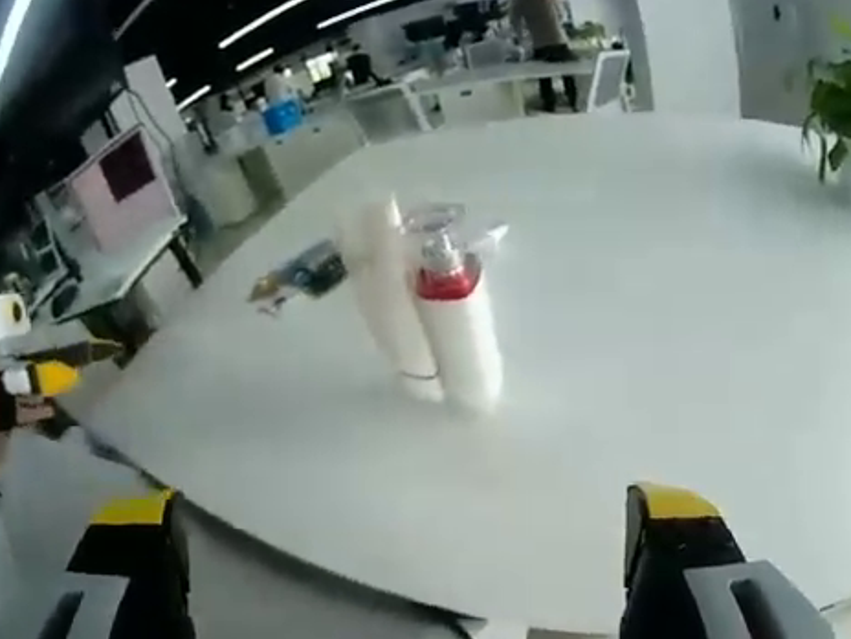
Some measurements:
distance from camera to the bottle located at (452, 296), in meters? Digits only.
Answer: 0.237
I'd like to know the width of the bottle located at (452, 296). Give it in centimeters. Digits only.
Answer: 4.7
